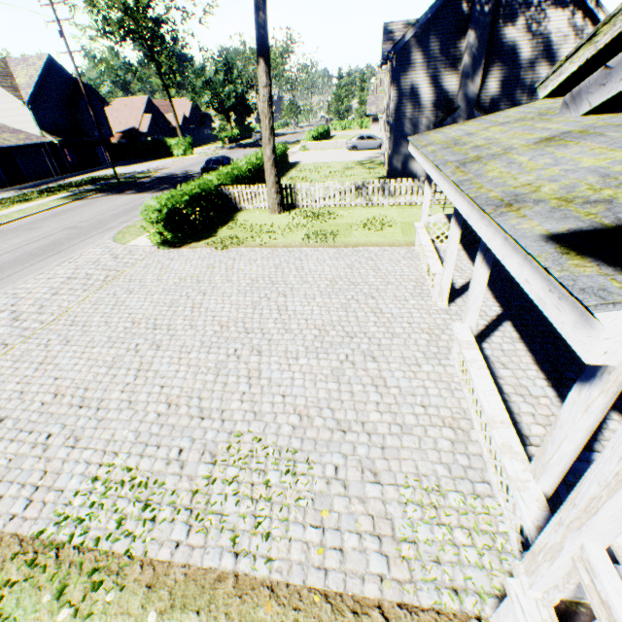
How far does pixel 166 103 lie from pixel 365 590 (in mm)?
77049

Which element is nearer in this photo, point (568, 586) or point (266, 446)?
point (568, 586)

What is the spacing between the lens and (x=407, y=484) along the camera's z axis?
171 inches

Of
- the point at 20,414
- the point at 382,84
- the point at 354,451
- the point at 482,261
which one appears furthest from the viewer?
the point at 382,84

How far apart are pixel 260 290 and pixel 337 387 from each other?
4.51 meters

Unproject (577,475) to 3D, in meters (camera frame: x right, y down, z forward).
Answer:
(3.09, 1.91, 3.61)

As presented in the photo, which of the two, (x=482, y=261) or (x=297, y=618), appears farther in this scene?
(x=482, y=261)

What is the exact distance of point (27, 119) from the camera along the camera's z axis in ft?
107

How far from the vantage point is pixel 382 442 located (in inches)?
193

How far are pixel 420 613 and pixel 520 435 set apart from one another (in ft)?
9.53

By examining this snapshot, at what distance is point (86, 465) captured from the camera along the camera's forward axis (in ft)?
16.1

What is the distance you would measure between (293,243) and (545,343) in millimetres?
8845

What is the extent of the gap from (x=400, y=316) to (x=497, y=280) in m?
3.44

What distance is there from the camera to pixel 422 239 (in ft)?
30.7

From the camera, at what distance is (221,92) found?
56.3 m

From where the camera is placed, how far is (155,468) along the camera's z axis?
4.79 m

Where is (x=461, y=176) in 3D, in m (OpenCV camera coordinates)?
(2.18, -1.95, 4.52)

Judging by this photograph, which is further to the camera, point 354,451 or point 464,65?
point 464,65

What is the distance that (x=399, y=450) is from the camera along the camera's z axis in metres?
4.76

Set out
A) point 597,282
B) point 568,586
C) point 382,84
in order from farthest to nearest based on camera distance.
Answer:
point 382,84 → point 568,586 → point 597,282

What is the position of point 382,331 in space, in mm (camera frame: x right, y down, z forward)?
(1667, 488, 7258)

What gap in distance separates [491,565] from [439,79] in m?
22.2

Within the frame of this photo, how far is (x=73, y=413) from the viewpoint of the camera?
19.1 ft
